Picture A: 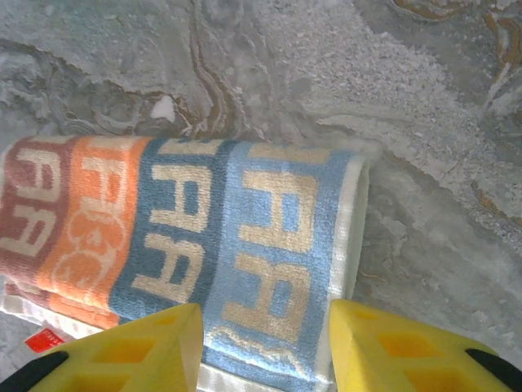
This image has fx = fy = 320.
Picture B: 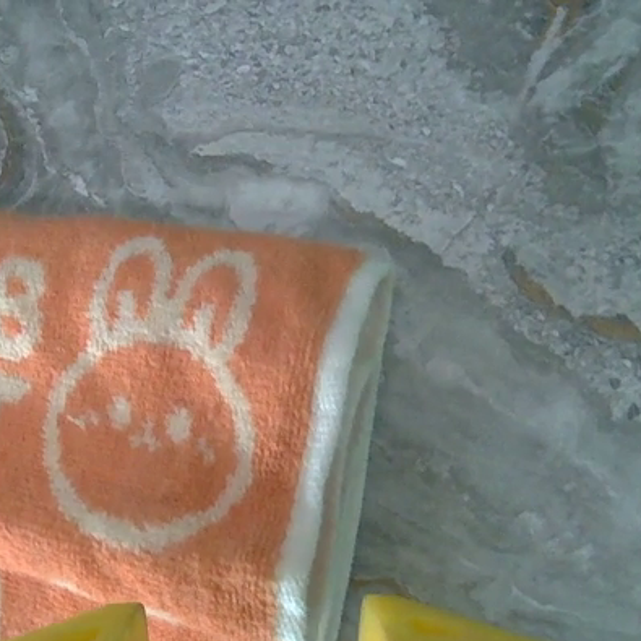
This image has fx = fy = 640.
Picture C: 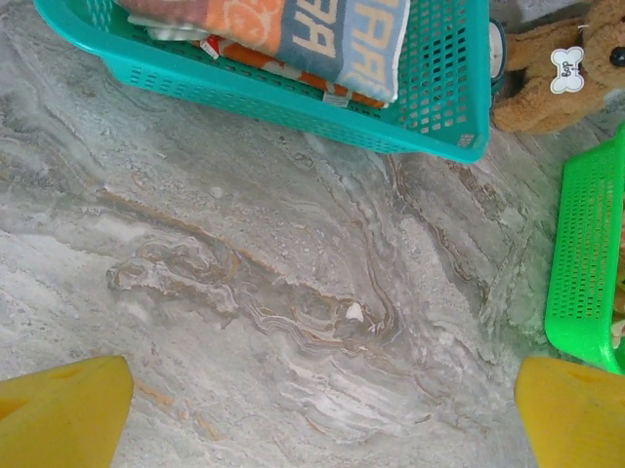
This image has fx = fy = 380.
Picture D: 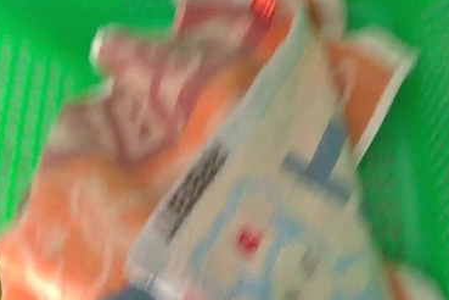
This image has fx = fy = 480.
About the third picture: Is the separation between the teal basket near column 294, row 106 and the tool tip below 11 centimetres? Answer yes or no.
no
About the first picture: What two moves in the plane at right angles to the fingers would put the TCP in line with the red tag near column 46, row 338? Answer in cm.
15.6 to the left, 11.7 down
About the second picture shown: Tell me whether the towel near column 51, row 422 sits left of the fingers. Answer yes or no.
yes
